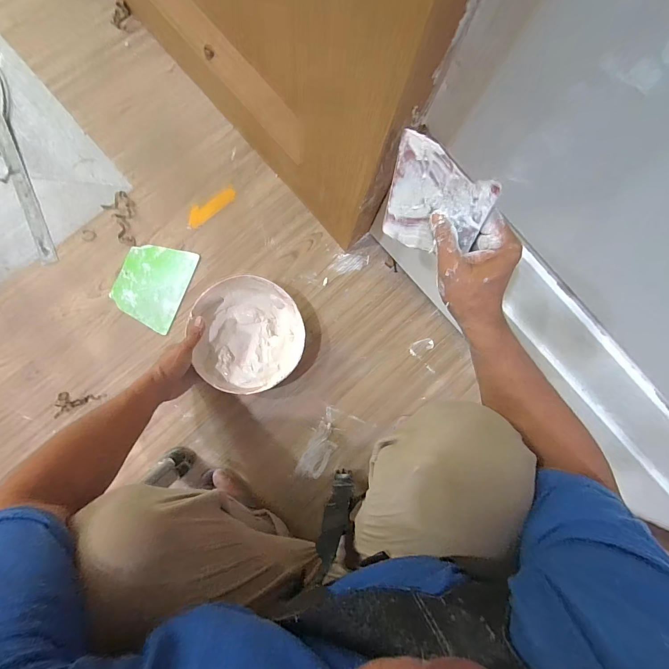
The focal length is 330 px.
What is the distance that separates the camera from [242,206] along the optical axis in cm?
67.9

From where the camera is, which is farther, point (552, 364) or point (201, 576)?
point (552, 364)

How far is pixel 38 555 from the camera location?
24.0 cm

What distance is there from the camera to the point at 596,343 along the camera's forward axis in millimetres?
436

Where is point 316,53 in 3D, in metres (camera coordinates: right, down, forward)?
(-0.028, -0.437, 0.518)

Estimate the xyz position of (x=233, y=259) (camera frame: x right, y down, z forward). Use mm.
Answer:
(-204, -150, 669)

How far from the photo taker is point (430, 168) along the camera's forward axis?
1.045 ft

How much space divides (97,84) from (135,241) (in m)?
0.330

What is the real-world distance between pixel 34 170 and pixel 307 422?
0.724 metres

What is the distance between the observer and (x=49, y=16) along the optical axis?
0.671m

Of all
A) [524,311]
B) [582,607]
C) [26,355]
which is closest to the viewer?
[582,607]

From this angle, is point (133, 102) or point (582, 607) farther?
point (133, 102)

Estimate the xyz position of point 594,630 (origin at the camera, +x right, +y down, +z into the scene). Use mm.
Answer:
(139, 158, 177)

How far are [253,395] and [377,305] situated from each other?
30.6cm

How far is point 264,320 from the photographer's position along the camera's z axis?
65.0 centimetres

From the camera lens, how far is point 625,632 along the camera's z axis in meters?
0.173

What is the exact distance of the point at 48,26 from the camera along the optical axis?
671 millimetres

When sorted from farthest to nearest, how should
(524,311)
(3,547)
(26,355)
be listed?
(26,355)
(524,311)
(3,547)

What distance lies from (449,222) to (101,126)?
0.731 meters

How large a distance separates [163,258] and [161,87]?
0.360m

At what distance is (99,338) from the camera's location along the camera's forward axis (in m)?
0.636

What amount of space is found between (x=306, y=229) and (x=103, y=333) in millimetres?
444

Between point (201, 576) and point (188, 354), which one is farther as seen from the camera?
point (188, 354)
